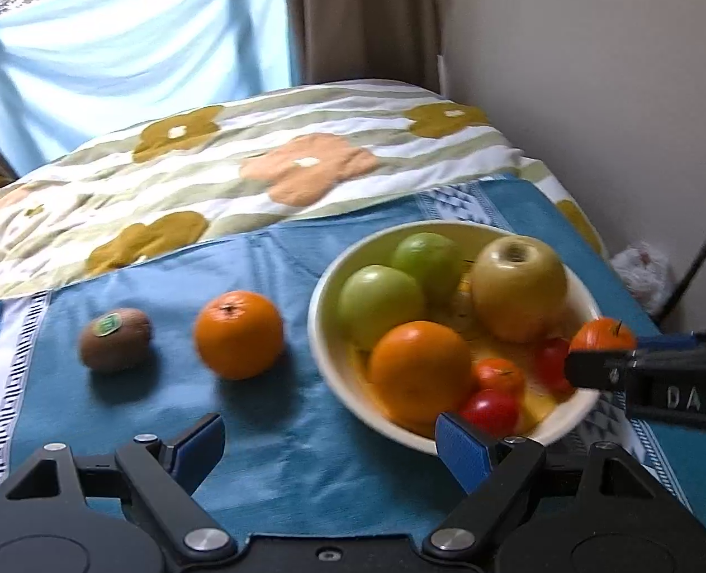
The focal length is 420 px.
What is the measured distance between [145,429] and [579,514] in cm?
26.8

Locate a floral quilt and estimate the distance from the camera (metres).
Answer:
[226, 173], 0.867 metres

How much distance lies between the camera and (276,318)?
10.69 inches

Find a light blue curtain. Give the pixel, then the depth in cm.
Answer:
(125, 56), 119.9 cm

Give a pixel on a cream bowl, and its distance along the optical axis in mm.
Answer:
(323, 329), 263 mm

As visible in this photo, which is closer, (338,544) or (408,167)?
(338,544)

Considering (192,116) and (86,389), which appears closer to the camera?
(86,389)

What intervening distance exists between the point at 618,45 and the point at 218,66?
132.2 centimetres

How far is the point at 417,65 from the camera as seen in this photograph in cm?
139.9

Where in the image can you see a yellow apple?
(519, 287)

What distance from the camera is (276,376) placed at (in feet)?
0.901

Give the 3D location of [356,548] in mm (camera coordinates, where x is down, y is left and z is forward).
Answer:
(42, -1, 59)

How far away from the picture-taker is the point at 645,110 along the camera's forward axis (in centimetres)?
65.2

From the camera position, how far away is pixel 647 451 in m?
0.214

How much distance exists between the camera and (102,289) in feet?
1.164

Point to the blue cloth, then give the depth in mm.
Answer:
[282, 458], 232 mm

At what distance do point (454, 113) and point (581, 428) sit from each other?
3.164ft

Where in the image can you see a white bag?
[641,268]

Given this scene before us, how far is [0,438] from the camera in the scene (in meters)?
0.234

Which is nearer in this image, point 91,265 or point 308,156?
point 91,265

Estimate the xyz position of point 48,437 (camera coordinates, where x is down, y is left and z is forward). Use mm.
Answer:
(110, 231, 240)

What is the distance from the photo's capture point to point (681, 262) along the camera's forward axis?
2.200 feet

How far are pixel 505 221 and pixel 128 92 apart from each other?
58.80 inches
